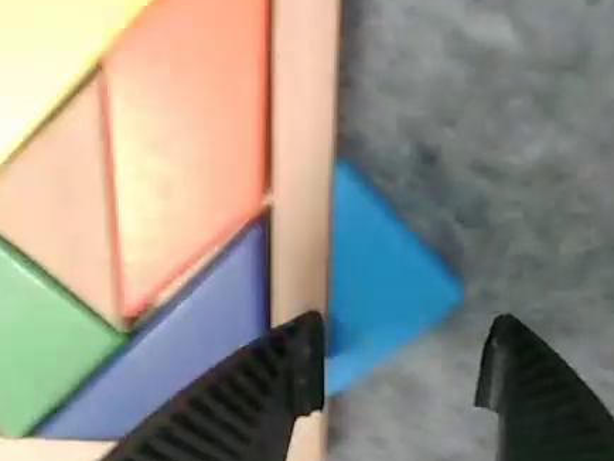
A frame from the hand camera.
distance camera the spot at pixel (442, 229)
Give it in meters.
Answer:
About 0.125 m.
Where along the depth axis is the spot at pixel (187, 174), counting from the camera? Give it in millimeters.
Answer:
It's roughly 127 mm from the lens.
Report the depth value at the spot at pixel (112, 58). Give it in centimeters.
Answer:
11.9 cm, roughly.
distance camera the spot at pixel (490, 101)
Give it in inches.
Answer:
The depth is 4.5 in.
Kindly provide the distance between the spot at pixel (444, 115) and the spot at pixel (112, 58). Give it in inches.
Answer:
Roughly 2.4 in.
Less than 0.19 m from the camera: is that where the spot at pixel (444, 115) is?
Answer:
yes
